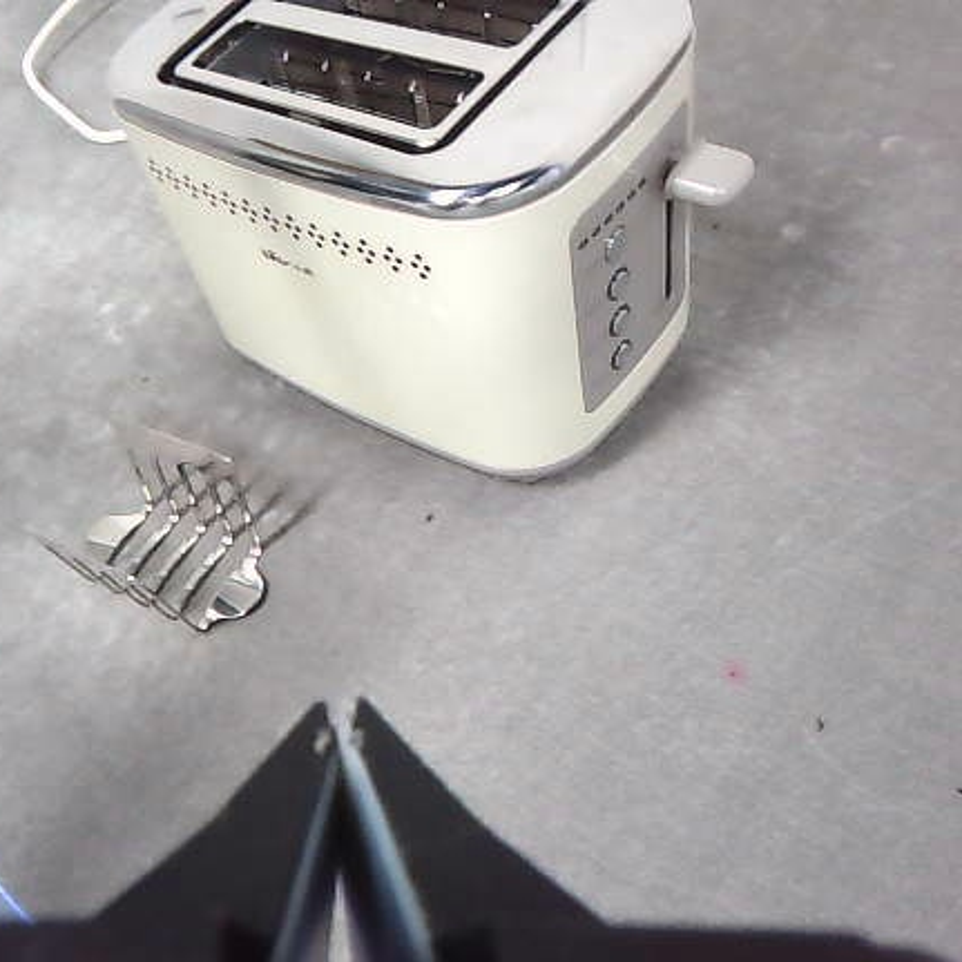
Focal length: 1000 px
- Find the depth of the rack at column 175, row 532.
- About 526 mm.
- how far is the rack at column 175, row 532 off the gripper centerline, left or right?
- It comes to 87 mm left.
